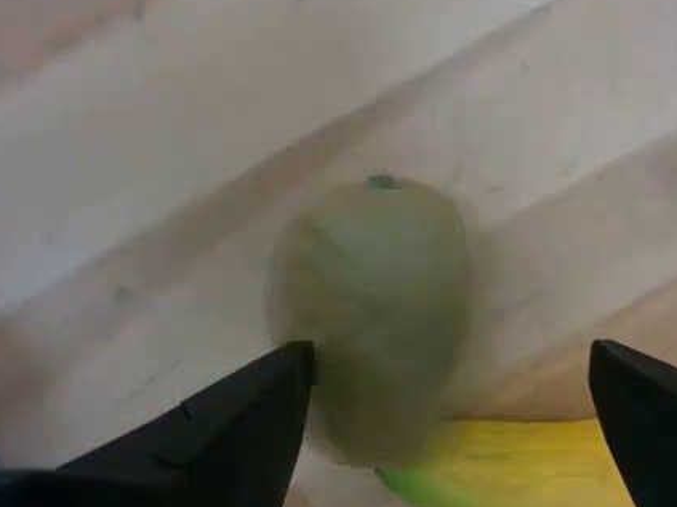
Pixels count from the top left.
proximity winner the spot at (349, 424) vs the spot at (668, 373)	the spot at (668, 373)
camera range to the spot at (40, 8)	12.6 centimeters
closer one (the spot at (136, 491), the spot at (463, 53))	the spot at (136, 491)
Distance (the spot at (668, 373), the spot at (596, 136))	7.6 centimeters
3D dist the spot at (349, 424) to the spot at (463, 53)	9.3 centimeters
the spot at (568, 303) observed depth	14.9 centimeters
